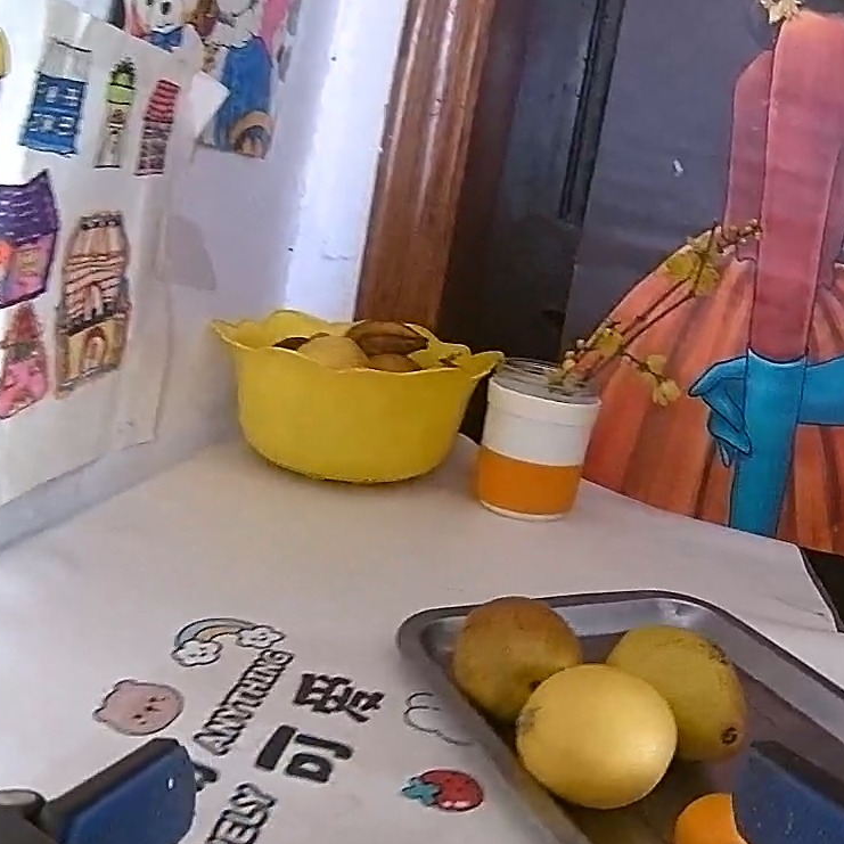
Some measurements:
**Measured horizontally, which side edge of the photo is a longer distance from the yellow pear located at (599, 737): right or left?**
left

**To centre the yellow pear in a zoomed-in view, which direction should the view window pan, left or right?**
right

